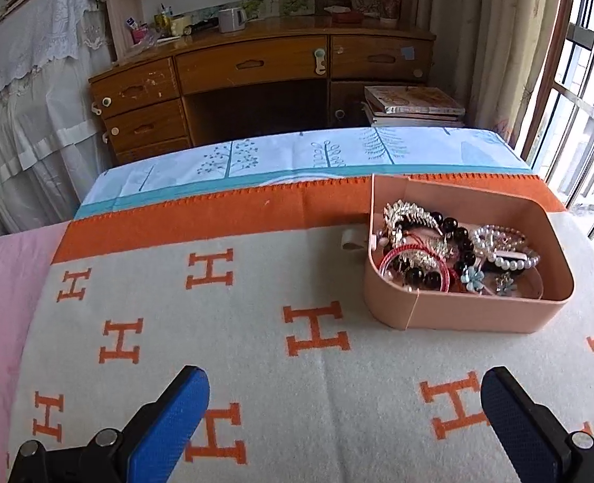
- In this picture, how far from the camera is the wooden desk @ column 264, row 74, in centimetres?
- 95.3 centimetres
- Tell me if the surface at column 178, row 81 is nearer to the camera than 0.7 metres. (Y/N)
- N
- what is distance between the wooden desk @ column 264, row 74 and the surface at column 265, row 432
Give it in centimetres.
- 102.1 centimetres
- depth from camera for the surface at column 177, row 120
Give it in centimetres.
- 105.0 centimetres
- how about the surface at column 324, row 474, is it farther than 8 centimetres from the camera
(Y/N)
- Y
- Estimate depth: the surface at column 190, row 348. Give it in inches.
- 9.4 inches
